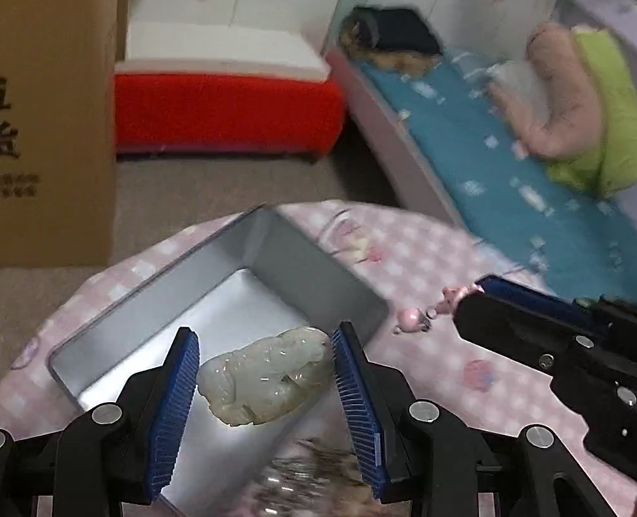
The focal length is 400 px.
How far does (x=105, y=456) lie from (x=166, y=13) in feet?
4.71

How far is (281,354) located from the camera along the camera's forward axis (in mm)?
118

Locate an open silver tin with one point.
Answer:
[313, 265]

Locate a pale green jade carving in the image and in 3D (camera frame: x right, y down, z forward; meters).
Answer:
(261, 383), at (-0.016, 0.038, 0.115)

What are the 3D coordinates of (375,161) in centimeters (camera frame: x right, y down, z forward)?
(24.5, -40.4, 162.5)

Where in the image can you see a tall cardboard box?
[6,104]

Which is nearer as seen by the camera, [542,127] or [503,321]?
[503,321]

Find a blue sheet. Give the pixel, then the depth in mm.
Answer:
[492,150], 1176 mm

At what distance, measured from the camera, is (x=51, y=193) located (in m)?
0.72

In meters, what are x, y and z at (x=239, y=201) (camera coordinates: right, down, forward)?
(-0.255, -0.184, 1.258)

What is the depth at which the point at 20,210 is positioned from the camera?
2.367 feet

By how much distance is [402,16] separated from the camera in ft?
3.98

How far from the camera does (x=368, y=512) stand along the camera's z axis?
0.647ft

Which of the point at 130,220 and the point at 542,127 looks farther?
the point at 542,127

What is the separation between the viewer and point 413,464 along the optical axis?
0.226 ft

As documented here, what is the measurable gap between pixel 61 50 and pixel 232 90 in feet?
2.09

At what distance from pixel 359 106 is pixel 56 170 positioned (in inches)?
37.53

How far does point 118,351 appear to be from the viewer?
0.613 feet

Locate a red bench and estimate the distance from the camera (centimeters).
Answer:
(226,108), 113.0 centimeters

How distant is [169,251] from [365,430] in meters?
0.21

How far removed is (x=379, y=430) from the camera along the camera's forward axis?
0.250ft

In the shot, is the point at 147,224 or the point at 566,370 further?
the point at 147,224
